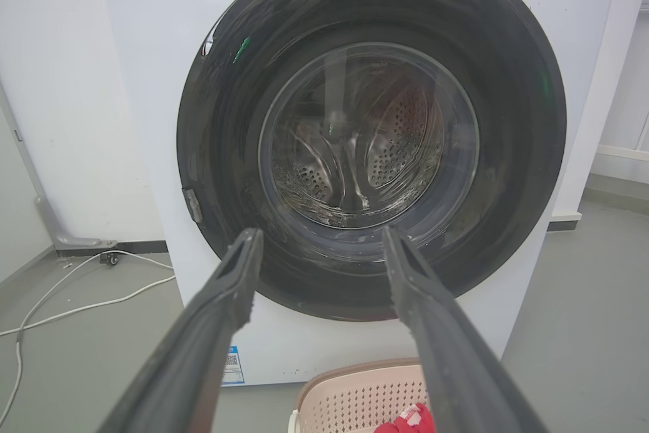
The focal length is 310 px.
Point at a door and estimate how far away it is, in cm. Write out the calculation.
Location: (218, 164)
Edge pixels: (178, 160), (560, 160)
Size in pixels = 560 - 178 = 382 px
Actual size ≈ 48.3 cm
Distance = focal length · actual size / size in pixels = 310 · 48.3 / 382 = 39.2 cm
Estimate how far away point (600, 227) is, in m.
1.221
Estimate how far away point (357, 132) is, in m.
0.454
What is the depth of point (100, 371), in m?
0.696
